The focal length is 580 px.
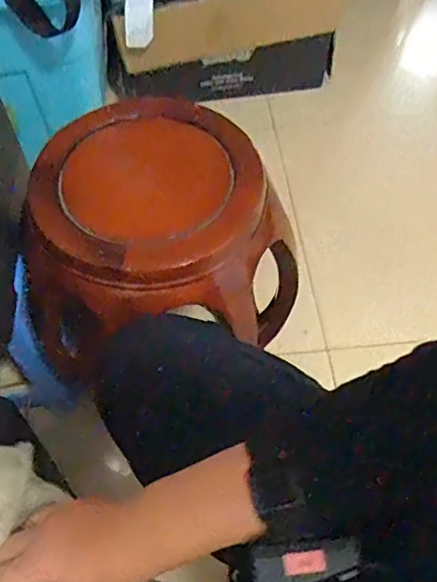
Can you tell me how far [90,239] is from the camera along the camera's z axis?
25.08 inches

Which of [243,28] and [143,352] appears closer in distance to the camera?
[143,352]

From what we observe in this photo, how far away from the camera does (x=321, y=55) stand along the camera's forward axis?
1298mm

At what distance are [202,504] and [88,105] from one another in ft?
2.734

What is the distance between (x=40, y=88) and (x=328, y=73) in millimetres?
679

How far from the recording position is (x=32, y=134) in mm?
1019

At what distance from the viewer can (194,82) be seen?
1.298 m

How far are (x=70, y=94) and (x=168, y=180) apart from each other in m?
0.401

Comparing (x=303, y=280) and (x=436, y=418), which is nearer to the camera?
(x=436, y=418)

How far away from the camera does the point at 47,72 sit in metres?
0.971

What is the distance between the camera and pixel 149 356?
23.99 inches

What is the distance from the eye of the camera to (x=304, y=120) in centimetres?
148.4

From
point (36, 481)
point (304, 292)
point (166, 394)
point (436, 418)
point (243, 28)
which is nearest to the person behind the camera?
point (436, 418)

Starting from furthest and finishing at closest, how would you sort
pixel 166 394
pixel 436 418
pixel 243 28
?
pixel 243 28, pixel 166 394, pixel 436 418

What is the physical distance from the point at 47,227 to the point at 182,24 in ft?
2.405

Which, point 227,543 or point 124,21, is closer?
point 227,543

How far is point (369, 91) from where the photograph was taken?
1.493 metres

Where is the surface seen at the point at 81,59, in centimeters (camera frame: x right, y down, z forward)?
(-23.0, -38.9, 98.1)

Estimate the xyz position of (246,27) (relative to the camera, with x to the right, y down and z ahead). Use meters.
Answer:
(0.057, -0.543, 1.222)

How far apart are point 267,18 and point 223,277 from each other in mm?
741

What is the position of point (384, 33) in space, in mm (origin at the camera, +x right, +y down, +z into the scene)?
(361, -561, 1304)

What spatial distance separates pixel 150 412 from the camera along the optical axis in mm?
591

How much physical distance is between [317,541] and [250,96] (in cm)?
116.8
